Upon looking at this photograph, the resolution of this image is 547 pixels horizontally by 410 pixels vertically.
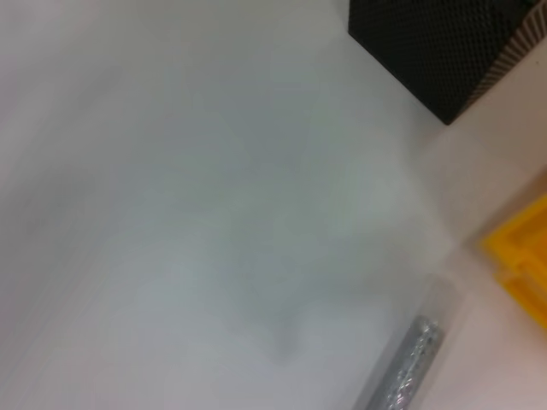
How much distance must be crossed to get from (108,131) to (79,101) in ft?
0.081

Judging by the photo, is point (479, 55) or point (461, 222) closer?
point (479, 55)

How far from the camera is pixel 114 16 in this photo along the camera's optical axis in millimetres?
286

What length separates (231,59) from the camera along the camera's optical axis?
0.899ft

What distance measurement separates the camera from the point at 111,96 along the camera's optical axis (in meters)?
0.278

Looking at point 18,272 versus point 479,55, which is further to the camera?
point 18,272

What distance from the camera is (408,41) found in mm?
221

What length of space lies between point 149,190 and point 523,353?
0.193 metres

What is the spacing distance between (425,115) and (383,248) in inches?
2.74

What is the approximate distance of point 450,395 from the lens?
0.235 metres

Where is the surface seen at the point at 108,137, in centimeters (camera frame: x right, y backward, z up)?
(-9.0, -27.4, 3.6)

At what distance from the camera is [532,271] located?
0.182 m

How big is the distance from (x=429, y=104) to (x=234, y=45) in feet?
0.346

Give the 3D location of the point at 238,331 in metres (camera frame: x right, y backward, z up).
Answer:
(-0.020, -0.249, -0.060)

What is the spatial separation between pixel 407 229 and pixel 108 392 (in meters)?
0.164

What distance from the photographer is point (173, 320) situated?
254mm

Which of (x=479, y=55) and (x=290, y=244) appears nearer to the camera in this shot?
(x=479, y=55)

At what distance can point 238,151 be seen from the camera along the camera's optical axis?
26.5cm

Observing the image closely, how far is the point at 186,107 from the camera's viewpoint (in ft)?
0.893

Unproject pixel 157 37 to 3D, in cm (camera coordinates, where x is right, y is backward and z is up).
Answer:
(-6.6, -28.1, 9.2)

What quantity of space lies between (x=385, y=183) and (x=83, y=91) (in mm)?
167
